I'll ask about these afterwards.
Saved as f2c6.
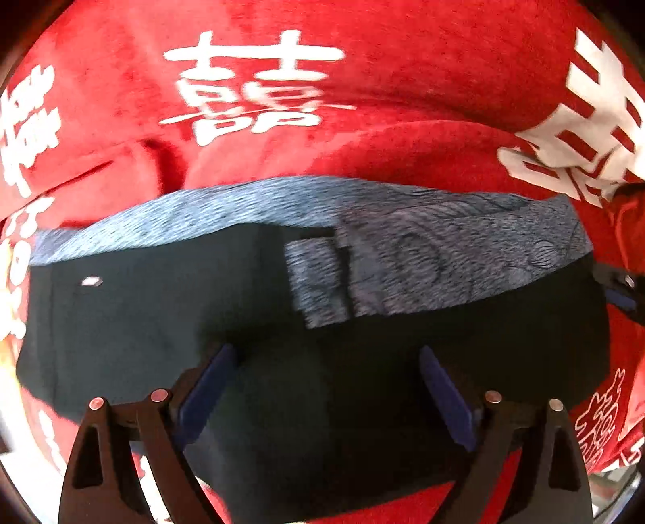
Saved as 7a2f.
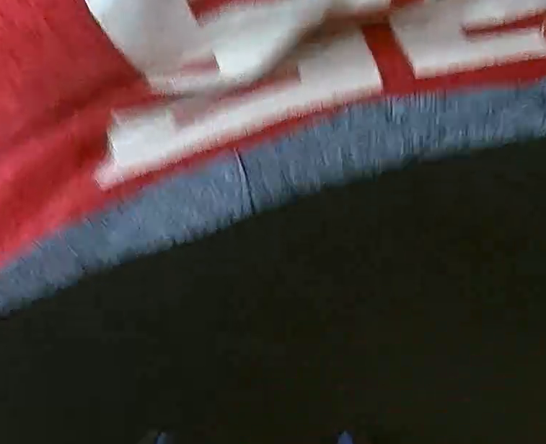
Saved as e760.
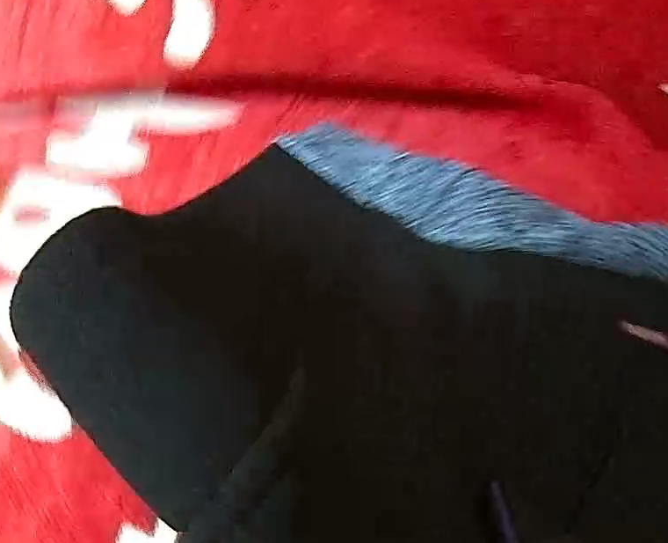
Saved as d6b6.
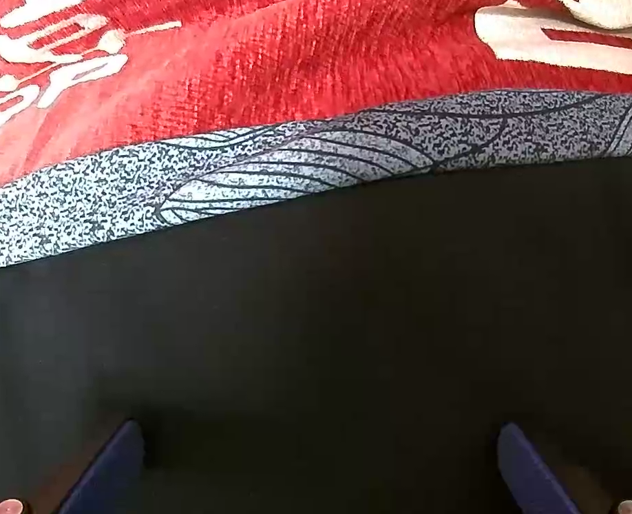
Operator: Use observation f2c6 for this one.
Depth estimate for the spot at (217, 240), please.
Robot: 14.2 centimetres
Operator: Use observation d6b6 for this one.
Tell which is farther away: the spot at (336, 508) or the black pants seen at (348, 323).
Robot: the black pants seen at (348, 323)
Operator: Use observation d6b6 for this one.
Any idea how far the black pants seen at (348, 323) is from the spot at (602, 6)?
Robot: 23.4 centimetres
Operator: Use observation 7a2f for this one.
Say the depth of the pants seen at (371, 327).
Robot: 15.1 centimetres
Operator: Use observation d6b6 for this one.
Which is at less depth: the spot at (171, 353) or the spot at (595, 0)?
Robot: the spot at (171, 353)
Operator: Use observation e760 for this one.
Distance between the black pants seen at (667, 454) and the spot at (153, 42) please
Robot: 31.3 centimetres
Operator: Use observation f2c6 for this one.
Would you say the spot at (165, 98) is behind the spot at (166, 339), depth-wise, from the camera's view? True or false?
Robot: true
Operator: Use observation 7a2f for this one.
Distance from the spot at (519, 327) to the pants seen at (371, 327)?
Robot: 5.4 centimetres
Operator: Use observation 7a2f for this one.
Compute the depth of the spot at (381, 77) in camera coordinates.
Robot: 21.7 centimetres
